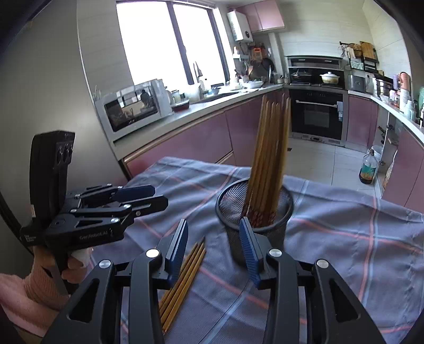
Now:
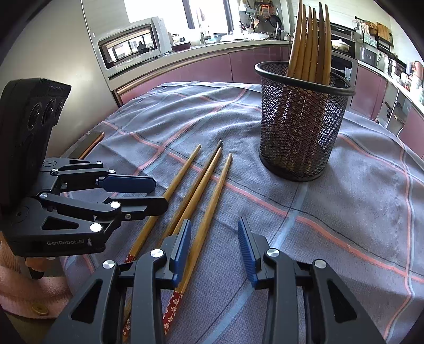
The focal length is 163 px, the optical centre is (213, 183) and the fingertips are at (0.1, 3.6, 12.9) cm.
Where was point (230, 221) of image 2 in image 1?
[203, 295]
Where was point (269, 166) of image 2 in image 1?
[235, 259]
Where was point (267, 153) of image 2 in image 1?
[234, 248]
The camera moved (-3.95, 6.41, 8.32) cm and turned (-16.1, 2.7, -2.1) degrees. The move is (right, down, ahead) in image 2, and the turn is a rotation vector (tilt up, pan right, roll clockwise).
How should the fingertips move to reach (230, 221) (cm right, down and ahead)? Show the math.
Match in image 1: (203, 295)
Lens distortion: significant, but it mostly cancels in the depth
Without the rotation = (203, 295) rotated by (16.1, -2.7, 2.1) degrees = (194, 237)
Parallax in x = 194 - 230 = -36 px
Pixels from centre = 194 - 213 = -19 px
Depth = (focal length · move right - pixels from centre · move ahead) / parallax = (163 · (-3.95) - (-19) · 8.32) / (-36) = (-643.85 - (-158.08)) / (-36) = -485.77 / (-36) = 13.5 cm
Right of the camera ≈ 1.4 cm
Down from the camera ≈ 3.3 cm
From the fingertips = (right, down, depth) - fingertips = (1.4, 3.3, 13.5) - (0.1, 3.6, 12.9) = (1.3, -0.3, 0.6) cm
Would closing now pinch that exact spot? maybe
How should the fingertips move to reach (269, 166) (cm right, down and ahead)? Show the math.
Match in image 1: (235, 259)
Lens distortion: small
Without the rotation = (235, 259) rotated by (16.1, -2.7, 2.1) degrees = (224, 209)
Parallax in x = 224 - 269 = -45 px
Pixels from centre = 224 - 213 = 11 px
Depth = (focal length · move right - pixels from centre · move ahead) / parallax = (163 · (-3.95) - 11 · 8.32) / (-45) = (-643.85 - 91.52) / (-45) = -735.37 / (-45) = 16.3 cm
Right of the camera ≈ 6.0 cm
Down from the camera ≈ -1.8 cm
From the fingertips = (right, down, depth) - fingertips = (6.0, -1.8, 16.3) - (0.1, 3.6, 12.9) = (5.9, -5.4, 3.4) cm
Would closing now pinch that exact spot? no
